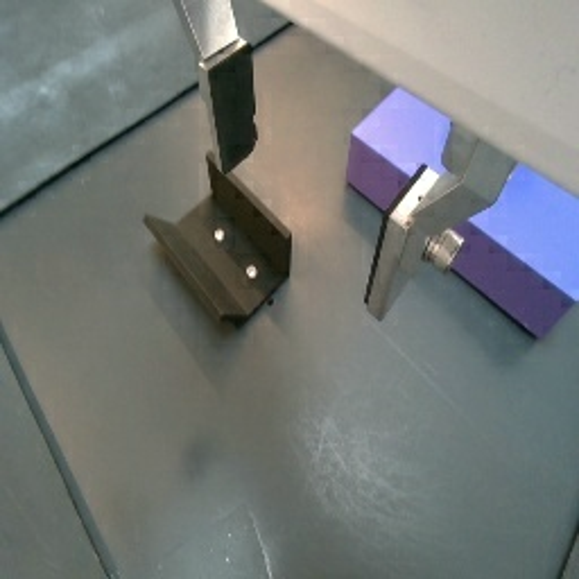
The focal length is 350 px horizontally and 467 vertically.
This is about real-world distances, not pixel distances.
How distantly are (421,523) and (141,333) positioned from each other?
26.6 centimetres

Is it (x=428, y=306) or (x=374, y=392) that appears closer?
(x=374, y=392)

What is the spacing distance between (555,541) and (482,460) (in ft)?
0.19

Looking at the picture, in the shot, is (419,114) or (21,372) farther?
(419,114)

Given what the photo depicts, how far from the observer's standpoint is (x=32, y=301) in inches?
13.56

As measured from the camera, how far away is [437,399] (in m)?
0.30

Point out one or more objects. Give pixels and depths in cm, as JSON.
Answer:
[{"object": "fixture", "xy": [222, 254], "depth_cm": 36.1}, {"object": "purple board", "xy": [530, 238], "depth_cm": 31.1}]

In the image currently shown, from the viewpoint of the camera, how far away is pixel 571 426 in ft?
0.96

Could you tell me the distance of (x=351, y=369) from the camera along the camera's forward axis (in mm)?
316

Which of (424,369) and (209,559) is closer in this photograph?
(209,559)

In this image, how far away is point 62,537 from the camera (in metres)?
0.24

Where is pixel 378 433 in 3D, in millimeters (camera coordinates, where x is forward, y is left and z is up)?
(291, -79, -90)

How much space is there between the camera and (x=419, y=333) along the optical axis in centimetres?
33.1

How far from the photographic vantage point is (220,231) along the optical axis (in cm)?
36.6

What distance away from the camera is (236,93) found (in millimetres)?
161

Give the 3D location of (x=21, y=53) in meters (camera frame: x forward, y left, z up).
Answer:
(0.394, 0.294, 0.199)

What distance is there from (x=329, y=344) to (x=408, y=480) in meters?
0.11

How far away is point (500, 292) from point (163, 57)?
0.46m
